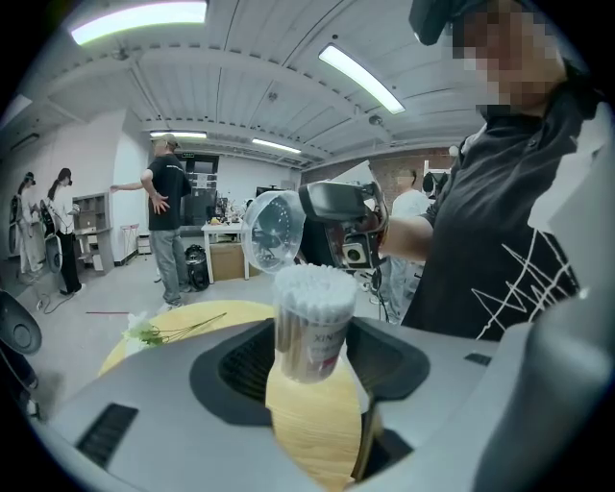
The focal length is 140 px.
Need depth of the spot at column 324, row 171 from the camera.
426.8 cm
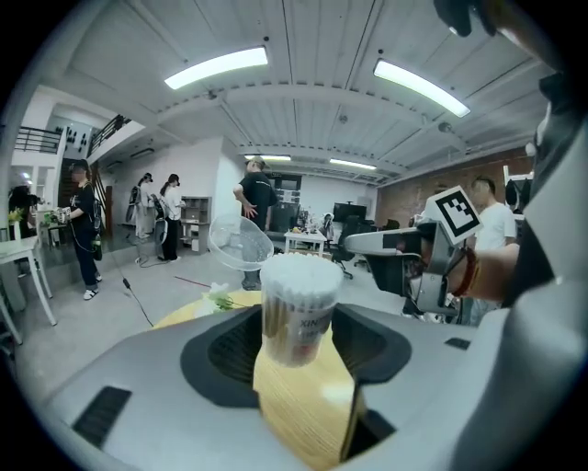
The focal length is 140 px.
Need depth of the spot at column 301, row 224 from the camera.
321.9 cm
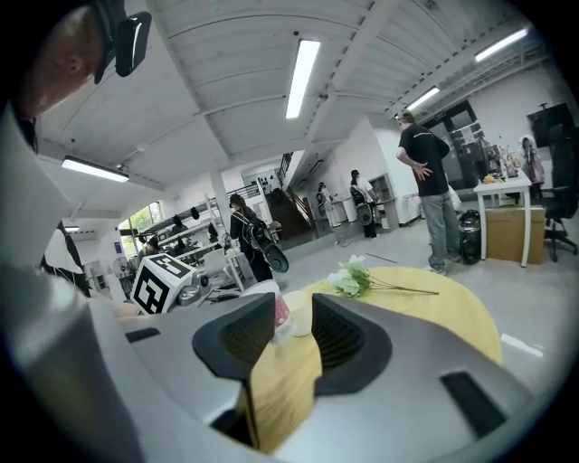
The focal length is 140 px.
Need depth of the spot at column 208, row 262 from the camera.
224.8 cm
